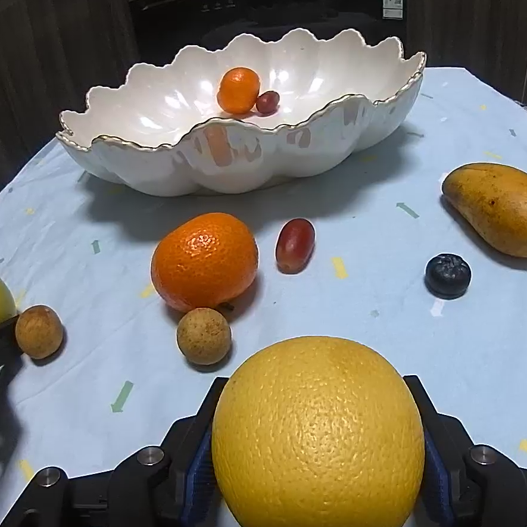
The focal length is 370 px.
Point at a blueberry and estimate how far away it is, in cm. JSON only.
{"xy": [447, 272], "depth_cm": 15.3}
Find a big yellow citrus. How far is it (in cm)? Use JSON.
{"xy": [318, 449], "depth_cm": 6.8}
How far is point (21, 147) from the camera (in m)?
0.384
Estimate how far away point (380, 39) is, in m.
0.649
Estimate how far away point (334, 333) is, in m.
0.147
